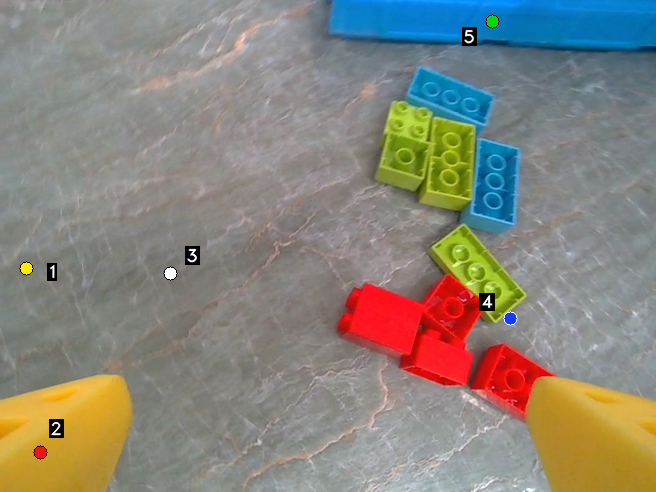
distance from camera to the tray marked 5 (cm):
31
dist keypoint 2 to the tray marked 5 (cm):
37
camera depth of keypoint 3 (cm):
26
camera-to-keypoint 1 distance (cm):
25
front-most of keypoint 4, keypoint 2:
keypoint 2
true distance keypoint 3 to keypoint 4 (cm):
23
